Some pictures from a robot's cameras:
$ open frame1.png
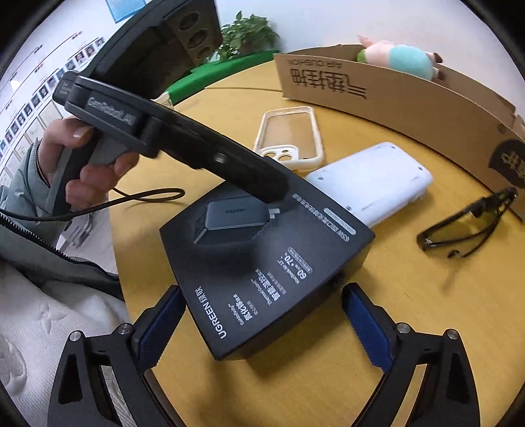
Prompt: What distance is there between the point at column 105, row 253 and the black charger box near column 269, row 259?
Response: 1.716 meters.

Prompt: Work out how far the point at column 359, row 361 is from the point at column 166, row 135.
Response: 0.143 meters.

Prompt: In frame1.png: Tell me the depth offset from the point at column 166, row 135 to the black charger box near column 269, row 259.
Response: 0.022 meters.

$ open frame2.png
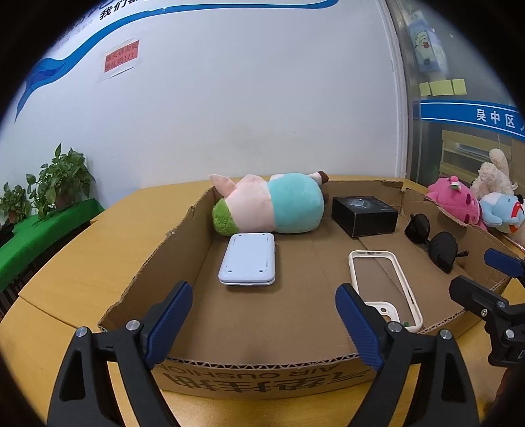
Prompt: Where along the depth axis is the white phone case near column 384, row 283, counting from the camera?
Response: 0.213 meters.

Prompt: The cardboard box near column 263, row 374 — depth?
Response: 0.082 meters.

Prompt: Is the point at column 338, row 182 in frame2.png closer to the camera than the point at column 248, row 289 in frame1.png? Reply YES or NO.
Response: NO.

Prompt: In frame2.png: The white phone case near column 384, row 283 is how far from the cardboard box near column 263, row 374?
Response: 0.199 meters.

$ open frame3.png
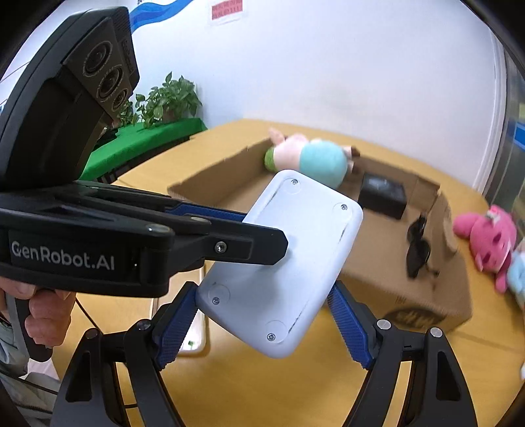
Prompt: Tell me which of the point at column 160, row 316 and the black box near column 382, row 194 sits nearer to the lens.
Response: The point at column 160, row 316.

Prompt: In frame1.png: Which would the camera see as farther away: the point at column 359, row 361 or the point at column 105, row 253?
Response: The point at column 105, row 253.

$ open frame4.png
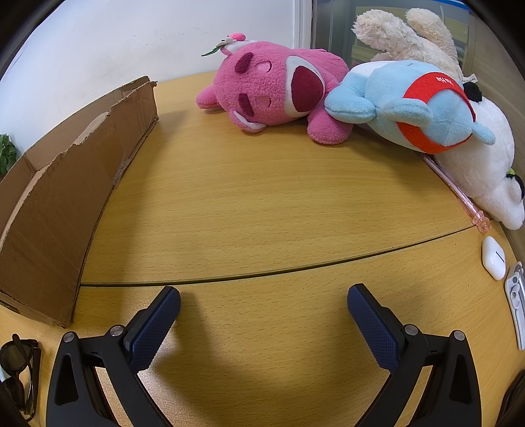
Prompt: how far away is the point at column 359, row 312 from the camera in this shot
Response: 0.093 meters.

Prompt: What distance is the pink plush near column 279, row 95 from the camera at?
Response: 0.175 meters.

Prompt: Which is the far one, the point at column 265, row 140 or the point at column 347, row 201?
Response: The point at column 265, row 140.

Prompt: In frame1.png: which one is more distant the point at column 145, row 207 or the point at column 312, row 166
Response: The point at column 145, row 207.

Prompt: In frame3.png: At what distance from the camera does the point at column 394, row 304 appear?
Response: 0.155 meters.

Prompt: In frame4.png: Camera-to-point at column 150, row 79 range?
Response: 0.531 meters.

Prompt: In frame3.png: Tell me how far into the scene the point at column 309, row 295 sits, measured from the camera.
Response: 0.097 meters.

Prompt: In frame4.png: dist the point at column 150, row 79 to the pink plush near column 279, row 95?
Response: 0.714 meters.

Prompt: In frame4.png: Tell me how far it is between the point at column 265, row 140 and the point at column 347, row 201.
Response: 0.112 meters.

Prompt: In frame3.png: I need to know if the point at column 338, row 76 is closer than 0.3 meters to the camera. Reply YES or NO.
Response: NO.

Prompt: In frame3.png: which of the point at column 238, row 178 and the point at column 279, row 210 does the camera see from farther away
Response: The point at column 238, row 178.

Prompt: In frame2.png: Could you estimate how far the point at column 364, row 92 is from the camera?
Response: 0.679 meters.

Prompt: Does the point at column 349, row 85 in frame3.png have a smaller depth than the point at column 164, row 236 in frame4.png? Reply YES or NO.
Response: NO.

